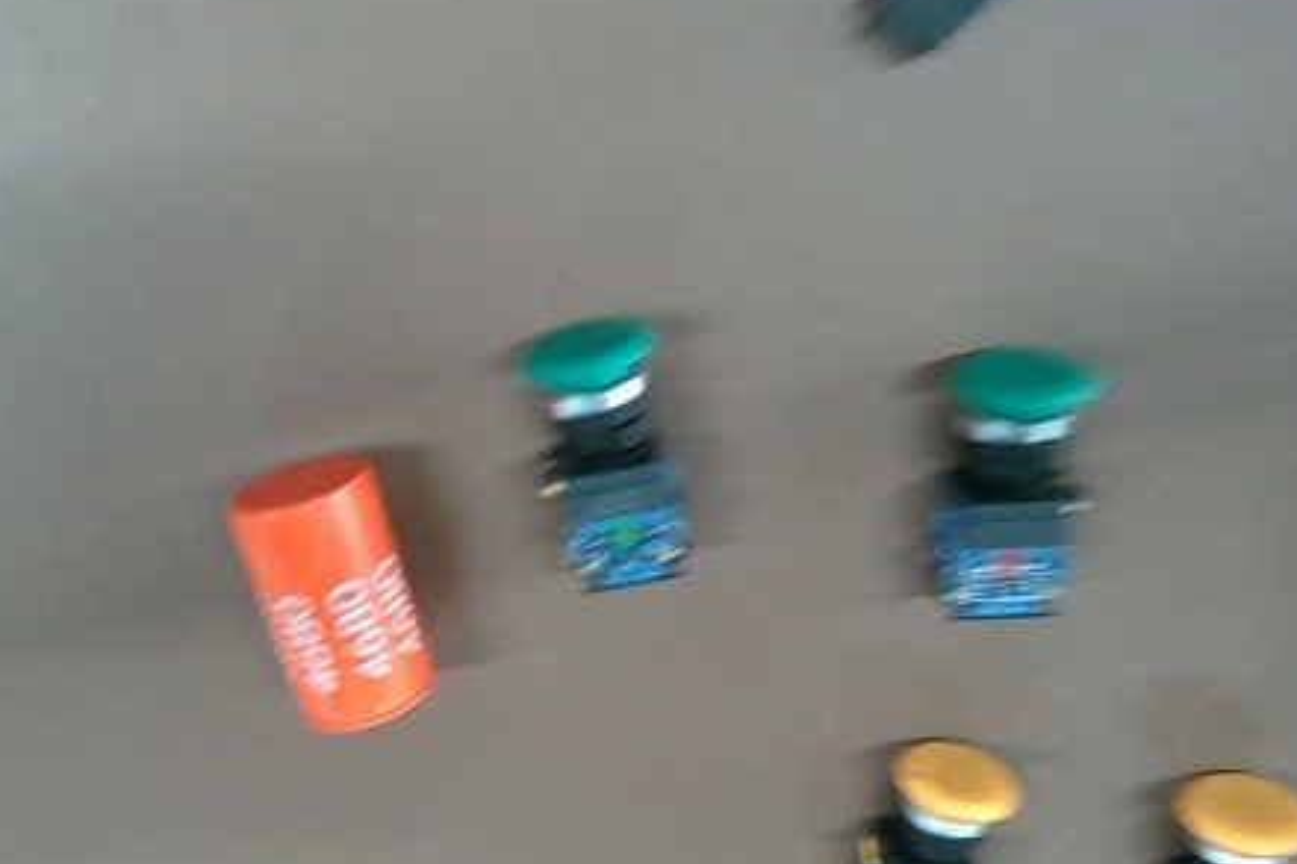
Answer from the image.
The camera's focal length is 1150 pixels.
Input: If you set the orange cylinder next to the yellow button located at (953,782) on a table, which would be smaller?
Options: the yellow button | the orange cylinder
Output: the yellow button
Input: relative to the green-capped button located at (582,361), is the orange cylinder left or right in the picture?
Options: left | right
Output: left
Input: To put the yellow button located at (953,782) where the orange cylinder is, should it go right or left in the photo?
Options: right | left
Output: left
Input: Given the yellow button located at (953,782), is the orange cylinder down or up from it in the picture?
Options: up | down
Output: up
